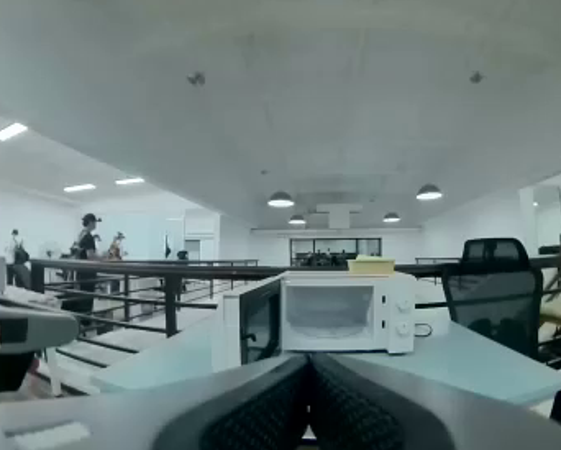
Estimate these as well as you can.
- pixel 512,339 camera distance: 34.4 in
- Euclidean distance pixel 499,253 to pixel 512,339: 18.3 in
- closer: pixel 499,253 or pixel 399,344: Pixel 399,344
- est. distance pixel 304,332 to pixel 399,344: 13.4 in
